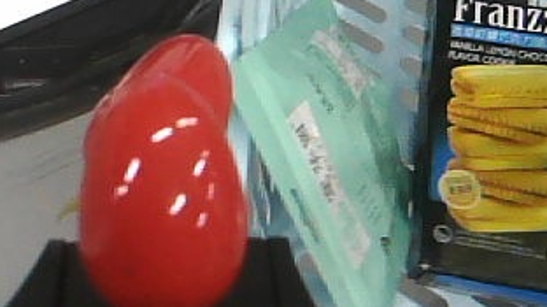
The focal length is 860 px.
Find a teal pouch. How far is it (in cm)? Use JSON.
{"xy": [319, 120], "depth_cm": 34.1}
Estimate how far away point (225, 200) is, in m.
0.092
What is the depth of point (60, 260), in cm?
10.6
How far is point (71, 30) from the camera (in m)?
0.976
